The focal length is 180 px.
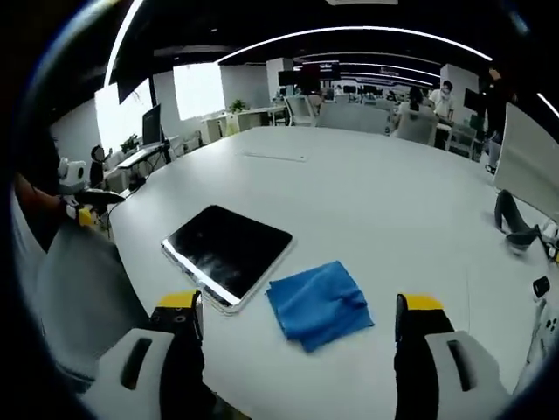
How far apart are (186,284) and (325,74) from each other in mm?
3125

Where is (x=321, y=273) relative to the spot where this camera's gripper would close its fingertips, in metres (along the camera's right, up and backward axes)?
(0.027, -0.018, -0.088)

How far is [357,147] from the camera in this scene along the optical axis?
2.307 ft

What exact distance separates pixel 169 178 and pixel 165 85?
16.658 ft

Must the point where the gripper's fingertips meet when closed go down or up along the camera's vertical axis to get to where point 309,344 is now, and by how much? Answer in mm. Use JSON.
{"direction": "down", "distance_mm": 81}

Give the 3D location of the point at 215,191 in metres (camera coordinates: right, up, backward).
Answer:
(-0.203, 0.060, -0.467)

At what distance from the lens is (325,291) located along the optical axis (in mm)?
197

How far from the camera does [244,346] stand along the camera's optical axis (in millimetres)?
162

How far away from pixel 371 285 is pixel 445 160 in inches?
31.51

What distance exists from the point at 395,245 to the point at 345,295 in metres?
0.138

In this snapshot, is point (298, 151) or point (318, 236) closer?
point (318, 236)

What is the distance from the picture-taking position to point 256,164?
0.592 meters

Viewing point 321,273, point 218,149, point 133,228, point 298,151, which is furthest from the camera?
point 218,149

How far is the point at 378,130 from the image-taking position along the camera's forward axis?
3.060ft

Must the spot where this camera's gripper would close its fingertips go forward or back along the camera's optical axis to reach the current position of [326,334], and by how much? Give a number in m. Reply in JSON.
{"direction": "forward", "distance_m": 0.033}

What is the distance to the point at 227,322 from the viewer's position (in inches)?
7.35

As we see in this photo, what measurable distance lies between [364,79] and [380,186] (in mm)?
6137

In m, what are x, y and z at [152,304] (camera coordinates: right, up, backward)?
(-0.211, -0.139, -0.197)

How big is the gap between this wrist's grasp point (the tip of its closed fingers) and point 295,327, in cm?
7.2

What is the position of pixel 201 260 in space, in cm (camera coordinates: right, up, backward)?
(-14.3, -7.5, -26.5)

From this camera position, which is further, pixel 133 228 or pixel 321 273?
pixel 133 228

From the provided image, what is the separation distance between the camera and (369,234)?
29.2cm

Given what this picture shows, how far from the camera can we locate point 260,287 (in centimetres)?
22.9

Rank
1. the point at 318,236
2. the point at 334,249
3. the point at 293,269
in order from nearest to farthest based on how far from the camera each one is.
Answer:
1. the point at 293,269
2. the point at 334,249
3. the point at 318,236

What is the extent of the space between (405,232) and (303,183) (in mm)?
268

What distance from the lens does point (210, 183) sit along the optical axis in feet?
1.682

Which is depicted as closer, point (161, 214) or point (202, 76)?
point (161, 214)
